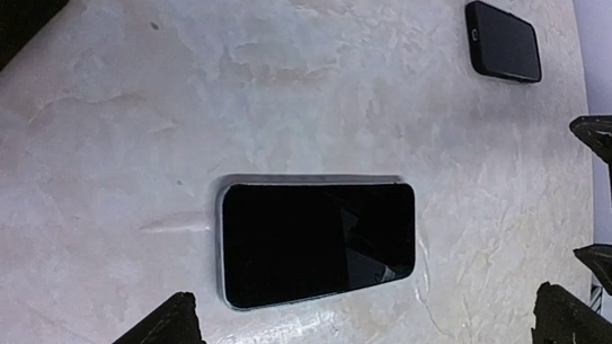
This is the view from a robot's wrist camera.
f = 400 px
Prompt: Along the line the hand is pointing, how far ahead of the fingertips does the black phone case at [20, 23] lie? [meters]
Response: 0.08 meters

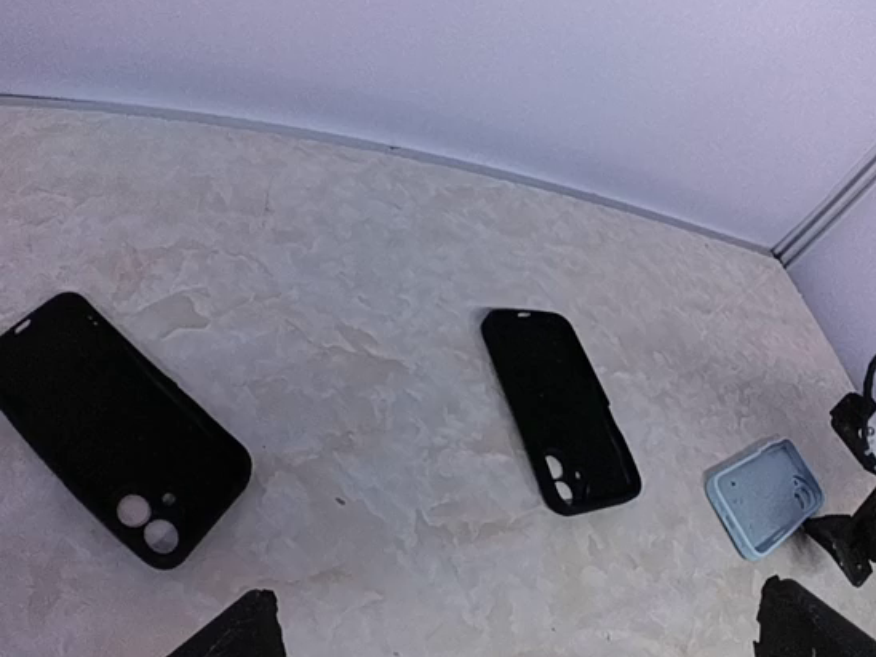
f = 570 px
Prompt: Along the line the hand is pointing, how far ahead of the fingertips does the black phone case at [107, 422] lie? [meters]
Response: 0.12 meters

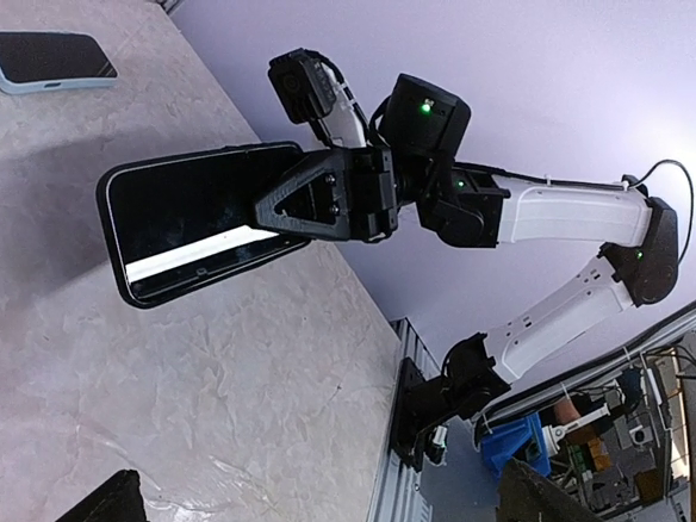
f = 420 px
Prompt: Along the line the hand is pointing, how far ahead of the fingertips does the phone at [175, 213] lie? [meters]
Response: 0.15 meters

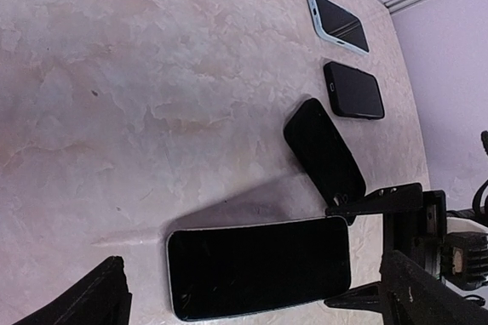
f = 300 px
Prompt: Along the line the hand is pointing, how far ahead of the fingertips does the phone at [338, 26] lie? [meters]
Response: 0.39 meters

